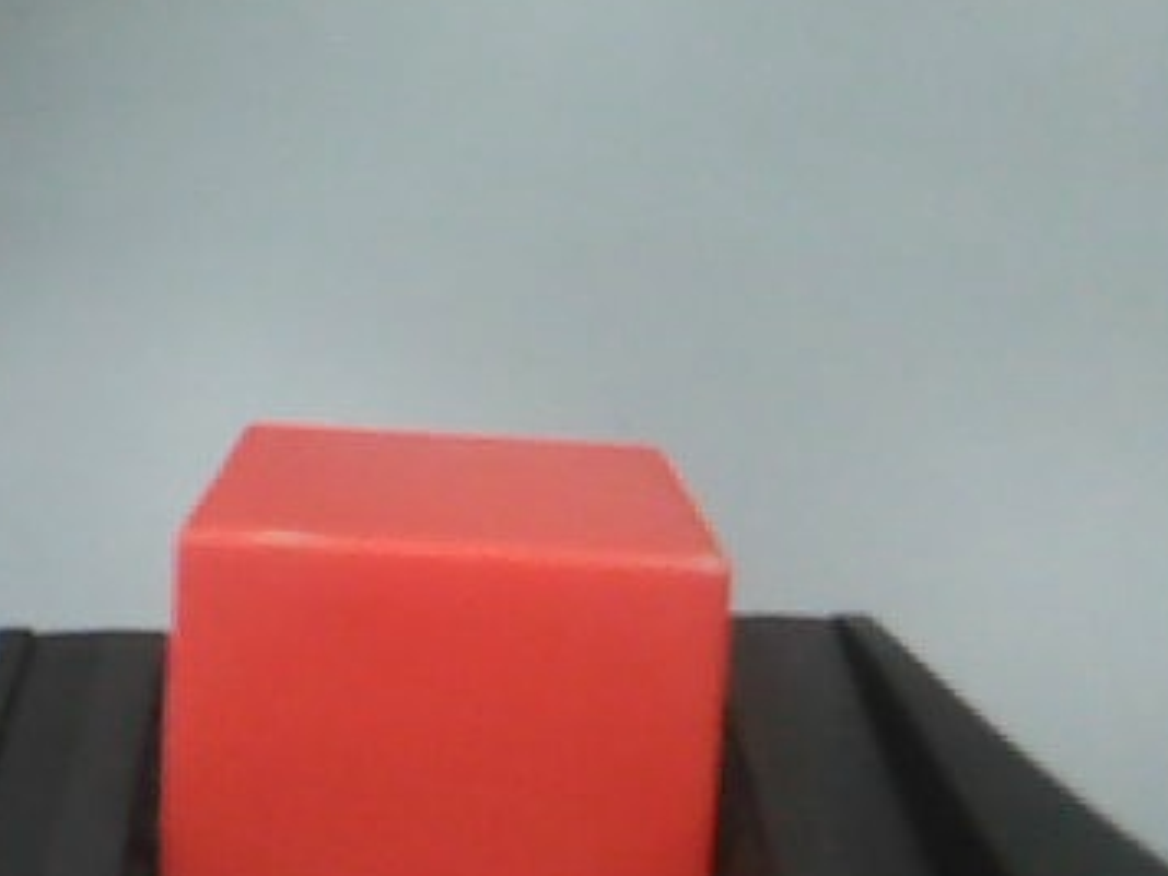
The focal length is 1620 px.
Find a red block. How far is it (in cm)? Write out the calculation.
Position in the image: (447, 651)
Opposite edges: (164, 737), (718, 770)
Apparent size = √((718 − 164)² + (770 − 737)²) = 555 px
Actual size ≈ 3.3 cm
Depth = focal length × actual size ÷ apparent size = 1620 × 3.3 ÷ 555 = 9.6 cm
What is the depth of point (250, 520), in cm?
9.9
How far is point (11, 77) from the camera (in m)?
1.759
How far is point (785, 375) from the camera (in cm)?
142.9
